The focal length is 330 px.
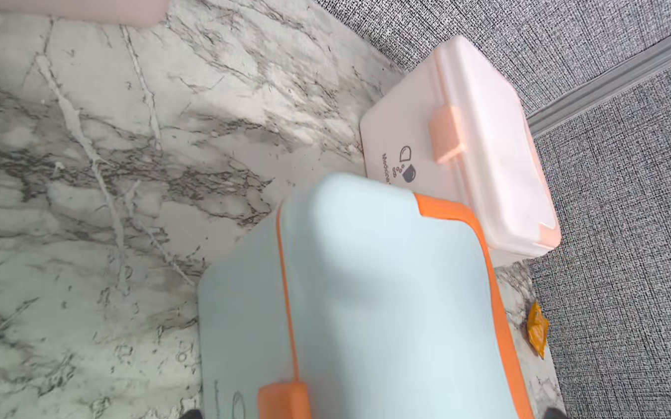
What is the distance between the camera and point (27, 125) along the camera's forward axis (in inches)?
8.72

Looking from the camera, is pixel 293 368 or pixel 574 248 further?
pixel 574 248

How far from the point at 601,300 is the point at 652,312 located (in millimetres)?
80

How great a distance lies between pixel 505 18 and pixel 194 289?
2.024ft

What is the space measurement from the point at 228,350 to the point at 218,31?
0.933 feet

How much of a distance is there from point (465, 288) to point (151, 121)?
0.250 metres

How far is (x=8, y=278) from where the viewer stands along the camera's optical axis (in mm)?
189

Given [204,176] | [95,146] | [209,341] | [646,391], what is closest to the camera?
[209,341]

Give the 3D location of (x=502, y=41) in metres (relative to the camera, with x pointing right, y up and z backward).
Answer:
(0.306, 0.283, -0.603)

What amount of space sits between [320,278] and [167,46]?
262mm

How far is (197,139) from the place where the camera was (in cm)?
28.8

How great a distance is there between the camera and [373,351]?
0.414 ft

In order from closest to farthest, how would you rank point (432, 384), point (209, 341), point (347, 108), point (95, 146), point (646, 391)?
point (432, 384), point (209, 341), point (95, 146), point (347, 108), point (646, 391)

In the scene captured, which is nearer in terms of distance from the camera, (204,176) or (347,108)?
(204,176)

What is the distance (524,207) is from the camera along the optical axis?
0.294m

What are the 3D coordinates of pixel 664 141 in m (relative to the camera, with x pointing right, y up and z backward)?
(0.625, 0.120, -0.587)

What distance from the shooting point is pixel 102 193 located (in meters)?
0.231

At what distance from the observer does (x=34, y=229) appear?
0.204 m

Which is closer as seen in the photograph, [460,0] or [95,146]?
[95,146]

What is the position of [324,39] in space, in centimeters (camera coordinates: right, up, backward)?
(-1.1, 20.7, -45.8)

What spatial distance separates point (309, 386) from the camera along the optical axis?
130 millimetres

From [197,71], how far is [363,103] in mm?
223

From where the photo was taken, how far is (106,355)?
7.88 inches
